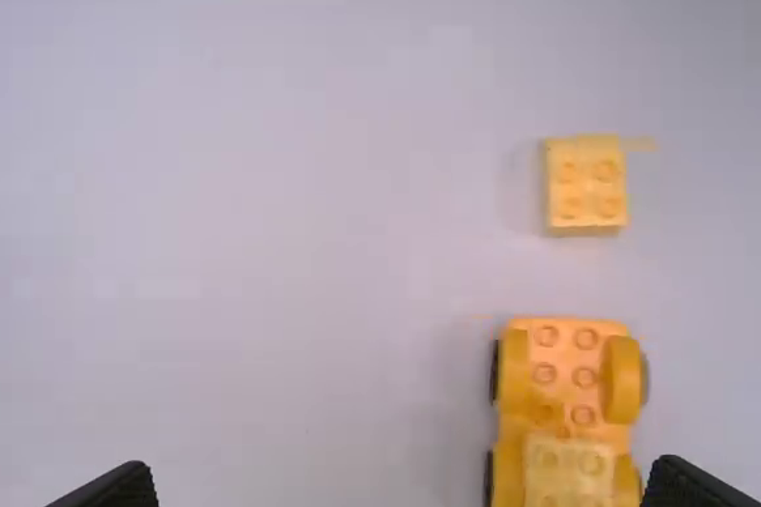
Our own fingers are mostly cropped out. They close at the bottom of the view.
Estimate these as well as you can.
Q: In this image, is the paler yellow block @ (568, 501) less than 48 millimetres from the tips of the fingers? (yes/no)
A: No
